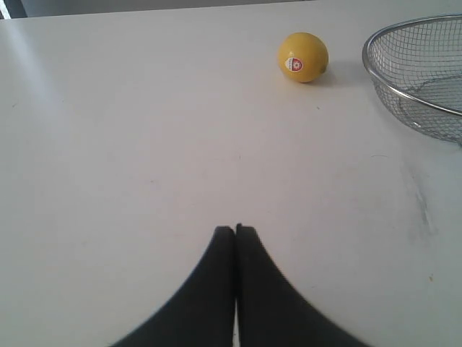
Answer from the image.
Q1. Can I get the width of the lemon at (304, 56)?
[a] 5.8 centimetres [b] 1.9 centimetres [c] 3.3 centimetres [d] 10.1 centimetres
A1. a

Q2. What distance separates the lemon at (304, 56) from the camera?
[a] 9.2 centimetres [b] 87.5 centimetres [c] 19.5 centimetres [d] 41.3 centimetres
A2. d

